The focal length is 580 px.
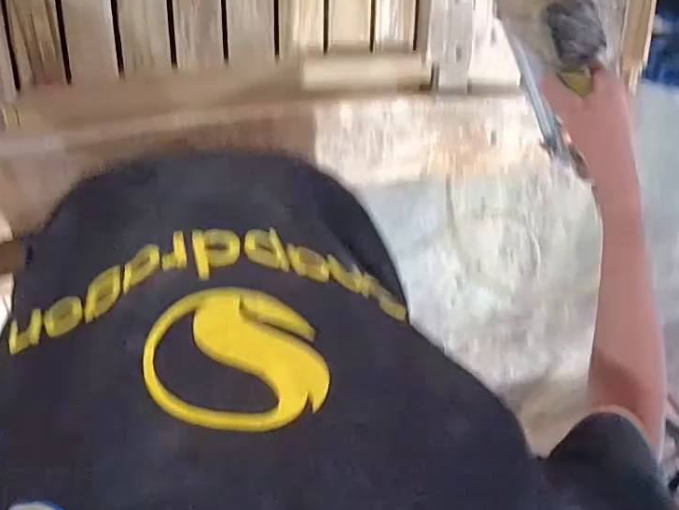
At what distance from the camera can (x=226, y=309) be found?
242mm

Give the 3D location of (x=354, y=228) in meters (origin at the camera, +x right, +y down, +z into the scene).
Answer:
(0.012, -0.020, 0.442)

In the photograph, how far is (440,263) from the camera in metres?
1.85

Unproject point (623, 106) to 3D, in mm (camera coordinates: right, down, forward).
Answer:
(259, -136, 461)

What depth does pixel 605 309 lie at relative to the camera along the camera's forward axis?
46.3 centimetres

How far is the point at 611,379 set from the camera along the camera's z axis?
44.3cm

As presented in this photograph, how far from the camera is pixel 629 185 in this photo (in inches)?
18.19

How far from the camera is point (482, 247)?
187.8cm

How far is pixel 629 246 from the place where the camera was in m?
0.46

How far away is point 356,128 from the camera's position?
1.960ft

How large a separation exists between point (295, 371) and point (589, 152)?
1.250 ft

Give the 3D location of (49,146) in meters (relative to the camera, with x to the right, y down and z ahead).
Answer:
(-0.273, -0.108, 0.491)

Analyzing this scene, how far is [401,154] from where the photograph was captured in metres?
0.63

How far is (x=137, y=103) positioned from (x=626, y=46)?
0.65 m
